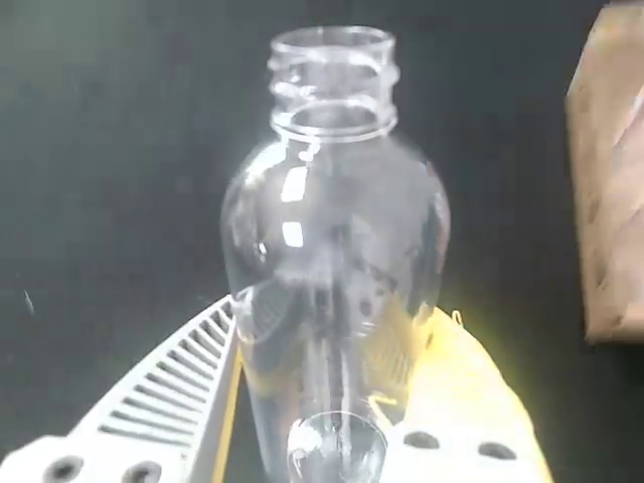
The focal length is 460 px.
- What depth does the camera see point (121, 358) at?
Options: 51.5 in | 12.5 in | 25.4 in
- 12.5 in
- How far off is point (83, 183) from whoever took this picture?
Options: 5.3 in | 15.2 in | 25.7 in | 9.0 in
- 15.2 in
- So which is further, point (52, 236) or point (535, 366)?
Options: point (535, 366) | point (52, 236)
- point (52, 236)
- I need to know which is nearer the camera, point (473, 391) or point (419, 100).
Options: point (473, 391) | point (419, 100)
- point (473, 391)
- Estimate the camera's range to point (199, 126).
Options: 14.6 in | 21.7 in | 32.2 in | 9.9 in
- 14.6 in
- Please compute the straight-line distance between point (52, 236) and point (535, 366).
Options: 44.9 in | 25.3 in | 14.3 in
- 14.3 in
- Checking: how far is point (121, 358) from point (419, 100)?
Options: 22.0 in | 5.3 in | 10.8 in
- 10.8 in
